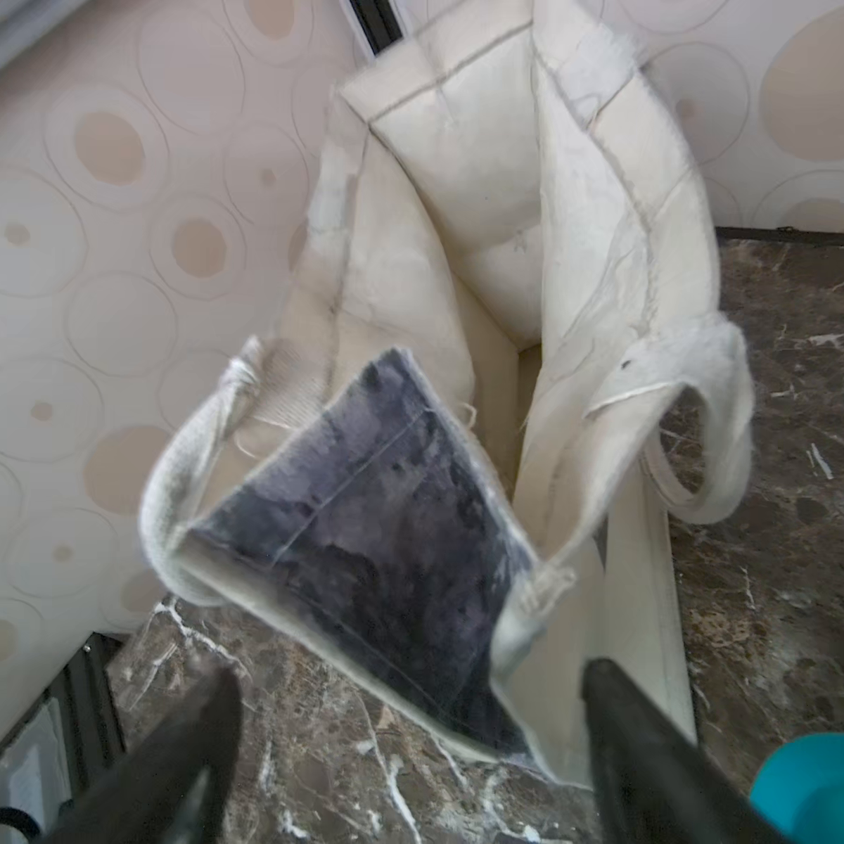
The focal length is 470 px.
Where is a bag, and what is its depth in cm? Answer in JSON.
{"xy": [353, 502], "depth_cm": 14.9}
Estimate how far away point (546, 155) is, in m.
0.26
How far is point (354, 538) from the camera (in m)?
0.15
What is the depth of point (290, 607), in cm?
13.5
